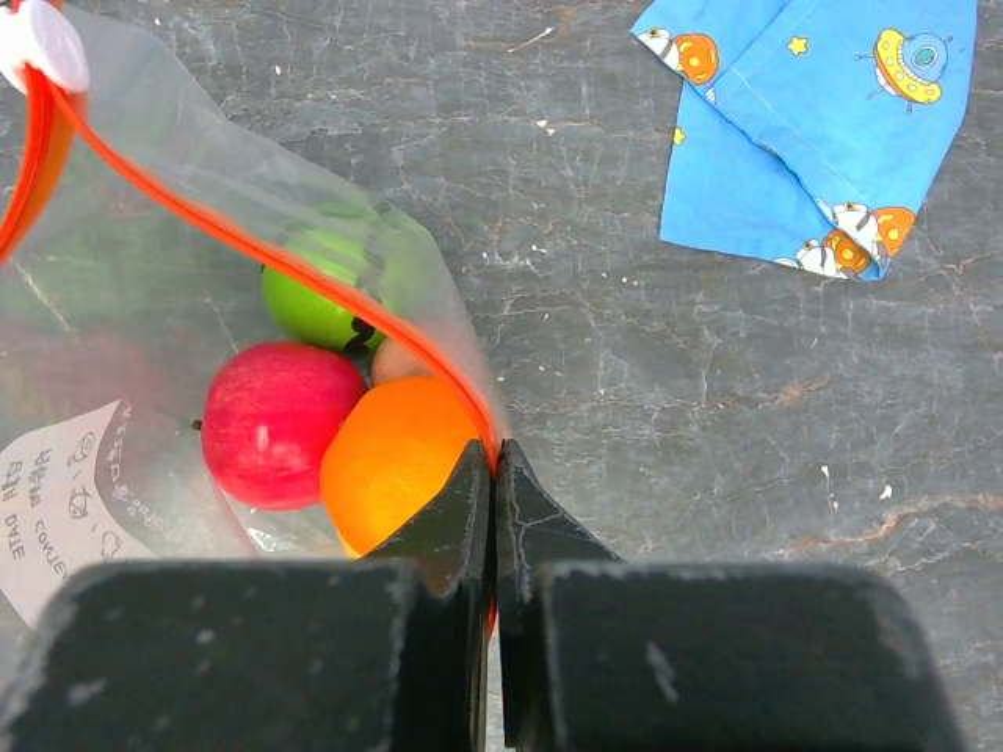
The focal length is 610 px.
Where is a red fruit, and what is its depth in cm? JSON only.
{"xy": [279, 400], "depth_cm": 25.8}
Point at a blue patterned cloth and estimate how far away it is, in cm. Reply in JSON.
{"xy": [823, 108], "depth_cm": 39.5}
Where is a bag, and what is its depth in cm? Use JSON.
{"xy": [127, 301], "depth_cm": 34.9}
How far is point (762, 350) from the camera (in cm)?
39.7
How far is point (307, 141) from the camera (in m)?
0.363
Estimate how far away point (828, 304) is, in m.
0.404
